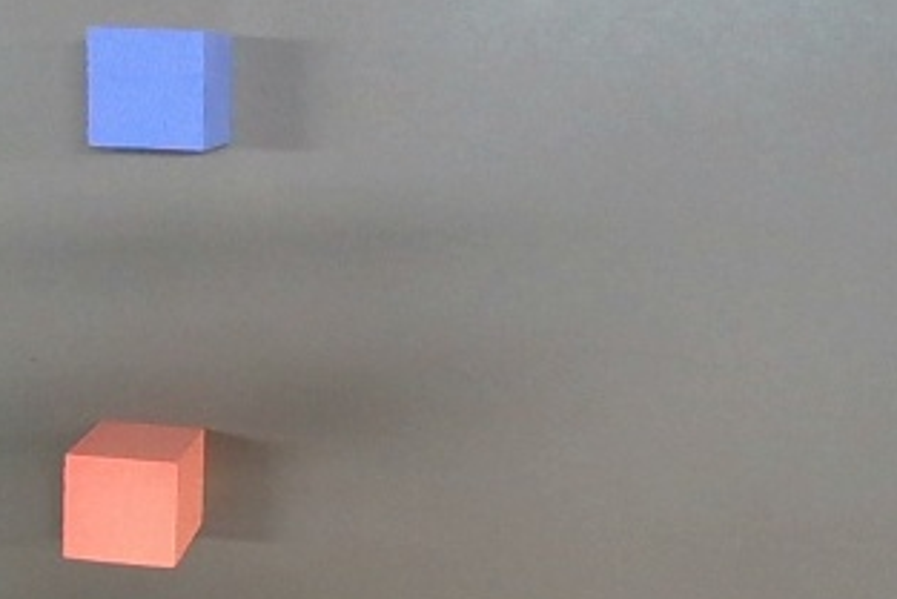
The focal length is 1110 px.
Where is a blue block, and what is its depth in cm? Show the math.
Position in the image: (161, 87)
Opposite edges: (159, 30), (159, 150)
Size in the image = 150 − 30 = 120 px
Physical size ≈ 6.0 cm
Distance from the camera = focal length × physical size / size in the image = 1110 × 6.0 / 120 = 55.5 cm
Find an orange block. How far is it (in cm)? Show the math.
Position in the image: (130, 474)
Opposite edges: (63, 490), (203, 497)
Size in the image = √((203 − 63)² + (497 − 490)²) = 140 px
Physical size ≈ 7.5 cm
Distance from the camera = focal length × physical size / size in the image = 1110 × 7.5 / 140 = 59.5 cm
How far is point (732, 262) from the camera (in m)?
0.620
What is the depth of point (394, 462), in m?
0.648
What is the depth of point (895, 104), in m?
0.602
